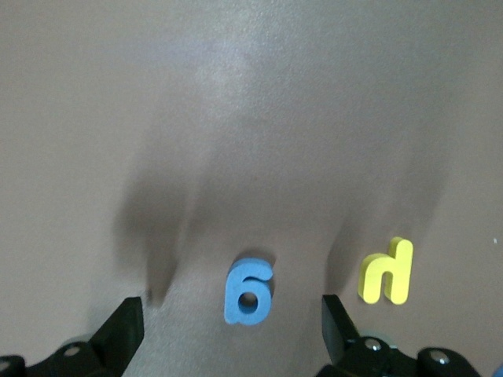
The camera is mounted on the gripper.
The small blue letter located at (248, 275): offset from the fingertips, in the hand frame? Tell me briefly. Go 0.9 cm right, 1.9 cm up and 1.2 cm back.
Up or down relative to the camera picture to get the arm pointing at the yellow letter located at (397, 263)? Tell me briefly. Up from the camera's view.
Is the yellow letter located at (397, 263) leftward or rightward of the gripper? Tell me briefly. Looks like right.
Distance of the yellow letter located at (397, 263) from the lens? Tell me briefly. 15.1 cm or so.
